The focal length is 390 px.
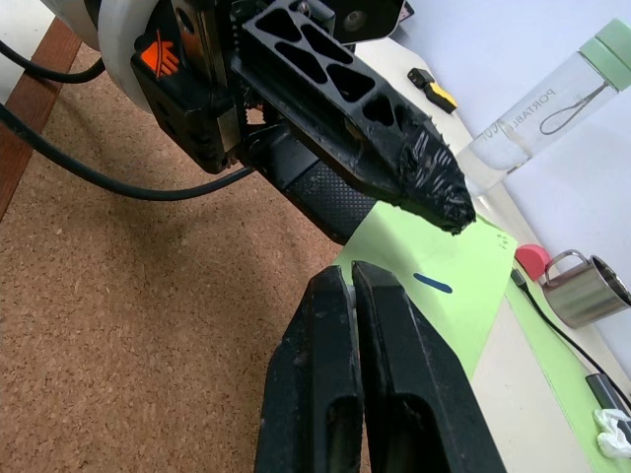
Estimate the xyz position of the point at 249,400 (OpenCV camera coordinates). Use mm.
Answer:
(-27, 75, 178)

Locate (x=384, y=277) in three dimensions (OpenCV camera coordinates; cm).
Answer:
(1.6, 0.8, 8.2)

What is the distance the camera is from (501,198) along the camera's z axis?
62.5 centimetres

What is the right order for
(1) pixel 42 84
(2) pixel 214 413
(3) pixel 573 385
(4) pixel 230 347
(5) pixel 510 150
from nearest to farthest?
(2) pixel 214 413
(4) pixel 230 347
(1) pixel 42 84
(3) pixel 573 385
(5) pixel 510 150

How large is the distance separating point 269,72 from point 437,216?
0.06m

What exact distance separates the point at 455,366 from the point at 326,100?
0.06 m

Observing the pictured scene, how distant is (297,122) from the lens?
0.320ft

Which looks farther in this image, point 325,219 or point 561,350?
point 561,350

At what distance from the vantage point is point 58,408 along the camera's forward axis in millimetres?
135

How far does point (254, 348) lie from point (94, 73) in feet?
0.59

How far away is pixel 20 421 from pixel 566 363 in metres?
0.50

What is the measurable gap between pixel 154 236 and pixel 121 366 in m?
0.07

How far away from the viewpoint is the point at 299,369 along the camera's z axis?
0.211ft

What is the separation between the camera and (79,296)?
0.527 ft

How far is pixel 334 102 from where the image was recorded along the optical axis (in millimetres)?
90

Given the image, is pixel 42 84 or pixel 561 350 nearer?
pixel 42 84

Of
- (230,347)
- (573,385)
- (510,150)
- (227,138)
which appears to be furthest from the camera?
(510,150)

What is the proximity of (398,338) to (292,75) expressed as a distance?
0.07 meters

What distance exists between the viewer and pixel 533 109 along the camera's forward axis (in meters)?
0.47

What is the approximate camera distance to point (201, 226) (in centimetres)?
22.0

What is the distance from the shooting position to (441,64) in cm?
84.6

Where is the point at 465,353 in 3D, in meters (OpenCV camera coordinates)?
(0.045, 0.034, 0.112)
